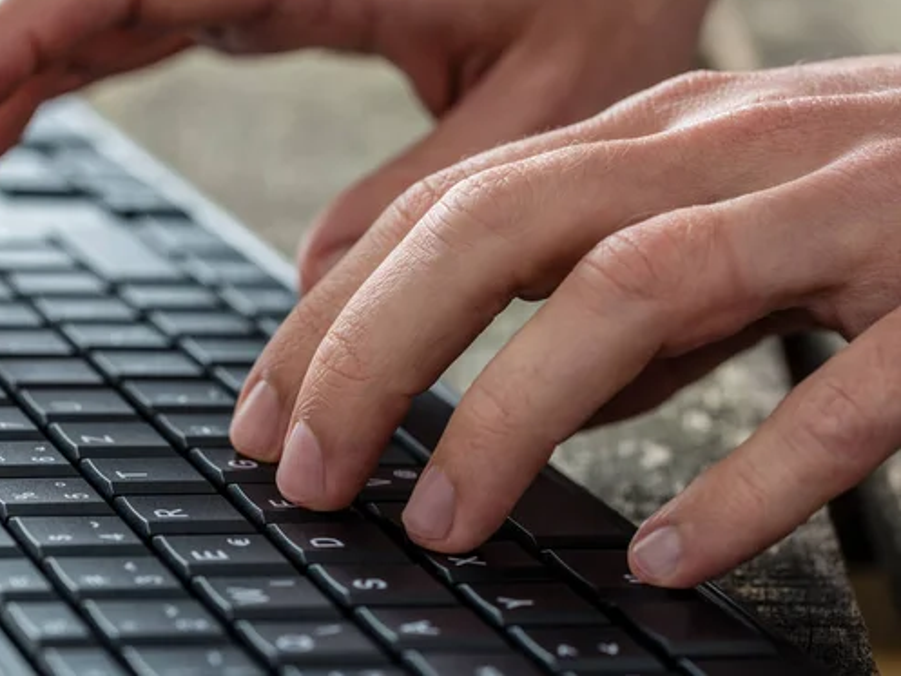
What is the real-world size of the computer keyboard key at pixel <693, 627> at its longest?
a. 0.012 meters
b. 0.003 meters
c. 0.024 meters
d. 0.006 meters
c
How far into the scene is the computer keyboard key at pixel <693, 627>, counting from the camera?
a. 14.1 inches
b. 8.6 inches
a
